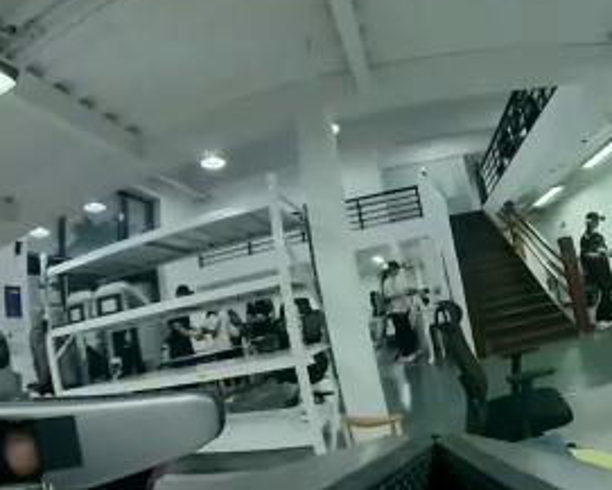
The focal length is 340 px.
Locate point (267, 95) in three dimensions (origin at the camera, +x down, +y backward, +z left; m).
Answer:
(-1.023, -2.407, 0.306)

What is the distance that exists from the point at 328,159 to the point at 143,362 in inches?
215.91

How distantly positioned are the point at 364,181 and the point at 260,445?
525.9 cm

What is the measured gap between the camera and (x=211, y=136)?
257.0 cm

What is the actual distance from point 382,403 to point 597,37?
117.33 inches

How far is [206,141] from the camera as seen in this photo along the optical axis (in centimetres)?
258.3

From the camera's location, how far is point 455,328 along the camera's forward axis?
1.612 m

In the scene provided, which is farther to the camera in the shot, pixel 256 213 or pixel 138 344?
pixel 138 344

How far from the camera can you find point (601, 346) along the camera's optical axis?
2.227 m

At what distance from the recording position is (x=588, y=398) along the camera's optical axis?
155.1cm

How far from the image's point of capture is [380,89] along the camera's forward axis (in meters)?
2.197

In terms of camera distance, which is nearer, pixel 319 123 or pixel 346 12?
pixel 346 12

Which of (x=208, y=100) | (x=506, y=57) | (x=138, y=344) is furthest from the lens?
(x=138, y=344)

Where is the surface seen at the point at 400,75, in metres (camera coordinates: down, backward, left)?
(-1.159, -2.144, -0.568)

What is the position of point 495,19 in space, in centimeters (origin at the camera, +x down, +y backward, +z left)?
(-143.9, -166.6, -103.2)

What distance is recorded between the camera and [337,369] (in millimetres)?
2014

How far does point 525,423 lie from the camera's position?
3.977 feet

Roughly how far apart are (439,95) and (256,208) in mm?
1406

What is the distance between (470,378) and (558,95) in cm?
292.7

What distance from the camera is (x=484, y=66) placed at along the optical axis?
6.476ft

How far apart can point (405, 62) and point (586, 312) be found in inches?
127.41

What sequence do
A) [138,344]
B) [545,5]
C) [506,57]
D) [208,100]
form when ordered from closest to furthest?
1. [545,5]
2. [506,57]
3. [208,100]
4. [138,344]
